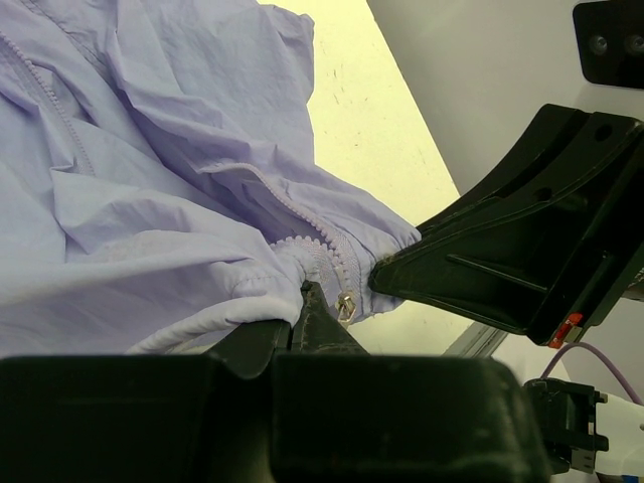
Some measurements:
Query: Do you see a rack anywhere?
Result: no
Query: Give a pixel on a small metal zipper slider, and its distance along the optical axis in cm.
Result: [344, 307], 17.0 centimeters
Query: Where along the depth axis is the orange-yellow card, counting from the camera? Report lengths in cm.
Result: not in the image
Query: How far back from the surface at [228, 60] is the surface at [424, 118] along the optical axis? Report lengths in cm.
Result: about 33.9 centimeters
Query: How far into the scene is the surface at [30, 134], counting from the camera? Report lengths in cm.
Result: about 27.8 centimeters
